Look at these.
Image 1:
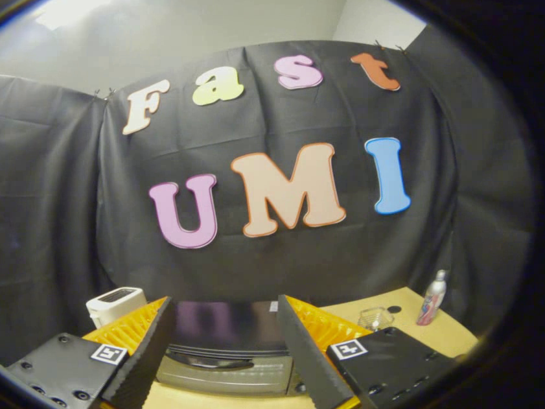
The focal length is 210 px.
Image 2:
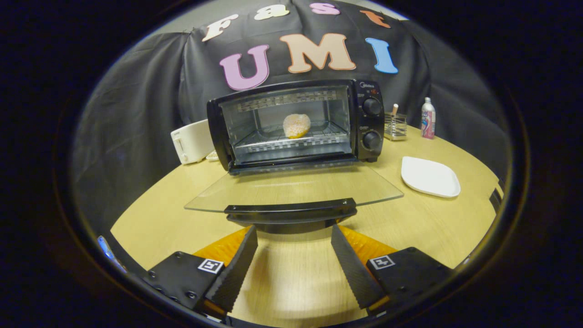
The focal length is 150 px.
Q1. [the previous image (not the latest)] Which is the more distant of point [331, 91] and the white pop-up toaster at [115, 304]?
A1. point [331, 91]

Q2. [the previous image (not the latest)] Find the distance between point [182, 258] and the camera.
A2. around 73.8 centimetres

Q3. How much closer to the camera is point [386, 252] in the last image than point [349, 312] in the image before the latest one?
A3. 53.1 centimetres

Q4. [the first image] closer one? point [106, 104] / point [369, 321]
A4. point [369, 321]

